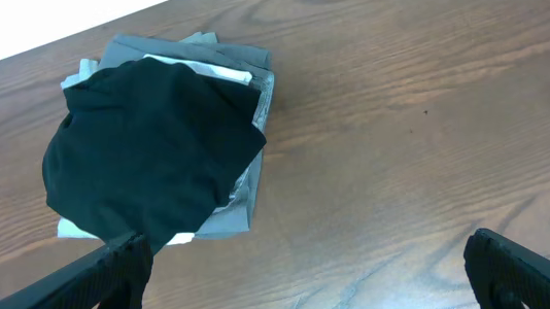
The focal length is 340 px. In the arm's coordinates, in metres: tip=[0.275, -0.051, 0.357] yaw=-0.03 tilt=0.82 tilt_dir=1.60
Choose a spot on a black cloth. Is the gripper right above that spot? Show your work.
Black cloth: pixel (157, 142)
Going straight down, the gripper lands at: (326, 255)
Gap right in the image ~ -0.161 m
Gap up in the image ~ 0.100 m
Image right, in the arm's axes = (cos(yaw), sin(yaw)) = (cos(-0.03), sin(-0.03)) = (1.000, -0.030)
Image up, in the arm's axes = (-sin(yaw), cos(yaw)) = (0.030, 1.000)
Move = gap right * image right + gap up * image up = -0.161 * (1.000, -0.030) + 0.100 * (0.030, 1.000) = (-0.158, 0.105) m
New position = tip + move = (0.275, -0.051) + (-0.158, 0.105) = (0.117, 0.054) m
Distance to move = sqrt((-0.158)**2 + 0.105**2) = 0.190 m
Lined up (within 0.02 m)? 0.190 >= 0.02, so no
